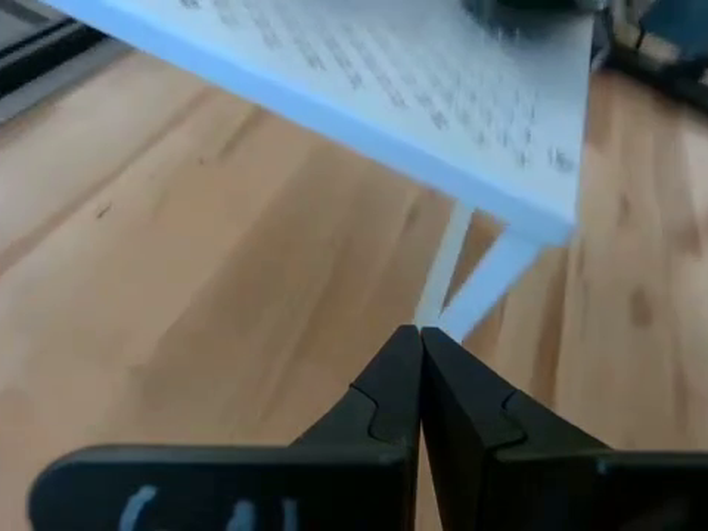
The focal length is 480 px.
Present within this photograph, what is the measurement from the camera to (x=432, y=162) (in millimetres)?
154

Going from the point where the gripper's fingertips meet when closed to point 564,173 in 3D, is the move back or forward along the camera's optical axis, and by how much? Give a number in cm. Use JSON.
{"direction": "forward", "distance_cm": 5.6}

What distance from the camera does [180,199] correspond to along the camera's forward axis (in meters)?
0.311

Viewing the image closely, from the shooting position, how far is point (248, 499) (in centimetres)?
3.6

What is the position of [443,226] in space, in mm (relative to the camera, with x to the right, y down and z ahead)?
(68, -29, 357)

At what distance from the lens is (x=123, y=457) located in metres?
0.035

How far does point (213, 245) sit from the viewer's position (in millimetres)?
297

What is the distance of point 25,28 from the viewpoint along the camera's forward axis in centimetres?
34.5

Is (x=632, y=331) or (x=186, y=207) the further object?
(x=632, y=331)

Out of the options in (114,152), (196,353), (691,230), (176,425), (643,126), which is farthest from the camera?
(643,126)

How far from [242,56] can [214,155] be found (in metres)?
0.194

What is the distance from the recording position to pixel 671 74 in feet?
1.949

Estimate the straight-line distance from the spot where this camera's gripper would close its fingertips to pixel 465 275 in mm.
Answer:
234

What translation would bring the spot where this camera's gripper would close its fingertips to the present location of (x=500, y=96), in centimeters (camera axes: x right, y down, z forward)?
(4.1, -8.7, 7.6)

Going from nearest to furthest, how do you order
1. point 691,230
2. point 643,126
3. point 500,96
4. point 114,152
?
point 500,96 < point 114,152 < point 691,230 < point 643,126

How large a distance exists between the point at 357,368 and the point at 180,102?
0.243m

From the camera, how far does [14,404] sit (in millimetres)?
219

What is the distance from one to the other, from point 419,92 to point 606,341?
254mm

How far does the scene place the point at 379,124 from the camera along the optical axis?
0.154m

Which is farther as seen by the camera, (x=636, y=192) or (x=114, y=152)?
(x=636, y=192)

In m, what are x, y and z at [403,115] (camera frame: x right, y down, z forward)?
(0.017, -0.050, 0.160)

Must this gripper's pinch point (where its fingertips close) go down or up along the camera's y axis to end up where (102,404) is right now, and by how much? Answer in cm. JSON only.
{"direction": "down", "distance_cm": 4.5}

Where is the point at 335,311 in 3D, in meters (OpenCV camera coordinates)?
(-0.011, 0.028, 0.289)

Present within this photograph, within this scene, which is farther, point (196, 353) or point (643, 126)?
point (643, 126)

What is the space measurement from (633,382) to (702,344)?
92 mm

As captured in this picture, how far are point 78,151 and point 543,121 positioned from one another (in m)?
0.282

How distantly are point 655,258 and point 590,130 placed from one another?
17.6 centimetres
